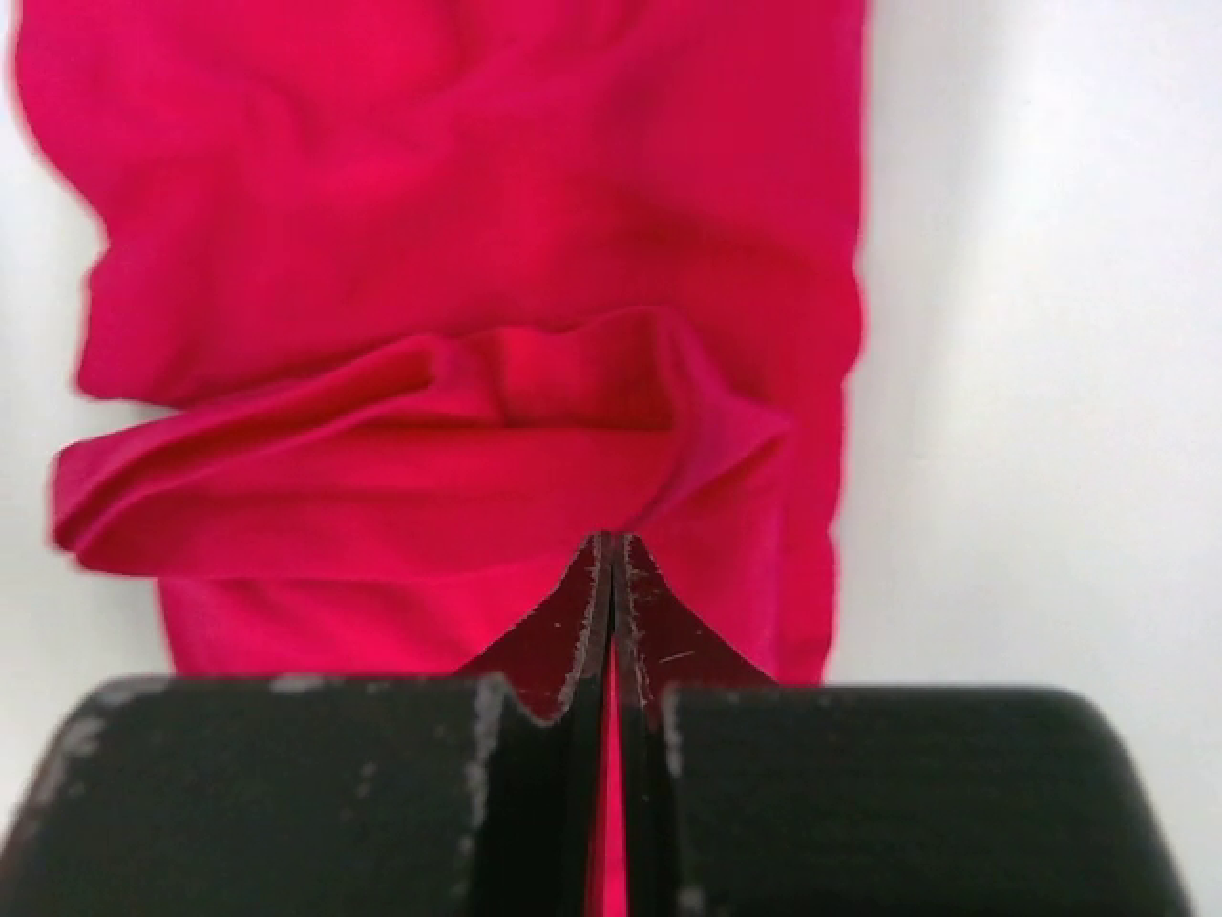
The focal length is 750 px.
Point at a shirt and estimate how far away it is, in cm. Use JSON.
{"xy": [478, 230], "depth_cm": 19.0}
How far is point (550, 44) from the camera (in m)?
0.18
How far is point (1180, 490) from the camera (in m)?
0.18
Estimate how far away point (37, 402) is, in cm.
23.9
